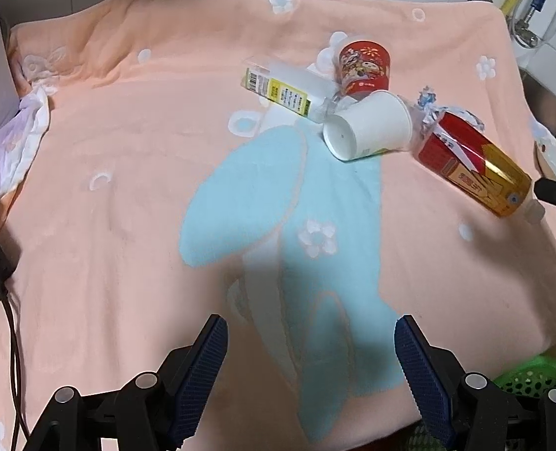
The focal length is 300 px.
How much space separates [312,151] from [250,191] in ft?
0.301

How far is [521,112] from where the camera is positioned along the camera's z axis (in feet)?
1.293

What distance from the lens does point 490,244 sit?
0.916 ft

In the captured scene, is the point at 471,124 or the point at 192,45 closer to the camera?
the point at 471,124

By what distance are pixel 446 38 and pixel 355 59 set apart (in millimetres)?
214

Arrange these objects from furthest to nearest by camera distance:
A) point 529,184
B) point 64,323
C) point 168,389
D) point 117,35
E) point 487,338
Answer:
point 117,35, point 529,184, point 487,338, point 64,323, point 168,389

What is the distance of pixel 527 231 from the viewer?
0.299 m

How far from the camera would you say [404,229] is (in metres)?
0.276

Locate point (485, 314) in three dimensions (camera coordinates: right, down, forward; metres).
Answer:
(0.193, 0.083, 0.227)

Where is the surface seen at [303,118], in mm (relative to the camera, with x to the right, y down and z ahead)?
(30, -136, 367)

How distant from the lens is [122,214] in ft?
0.815

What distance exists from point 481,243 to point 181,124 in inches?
14.48

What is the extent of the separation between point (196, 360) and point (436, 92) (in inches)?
20.63

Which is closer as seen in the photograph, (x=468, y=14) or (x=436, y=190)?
(x=436, y=190)

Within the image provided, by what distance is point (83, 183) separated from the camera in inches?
10.46

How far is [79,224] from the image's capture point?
237 mm

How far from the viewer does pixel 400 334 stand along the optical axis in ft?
0.328

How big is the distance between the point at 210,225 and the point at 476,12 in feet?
1.848

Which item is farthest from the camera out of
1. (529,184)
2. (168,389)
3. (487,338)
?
(529,184)

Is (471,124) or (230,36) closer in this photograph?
(471,124)

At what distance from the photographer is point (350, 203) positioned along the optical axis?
0.288m

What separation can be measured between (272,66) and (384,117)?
0.179 metres

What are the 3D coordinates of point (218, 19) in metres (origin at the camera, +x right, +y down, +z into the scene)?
(-0.096, -0.302, 0.367)
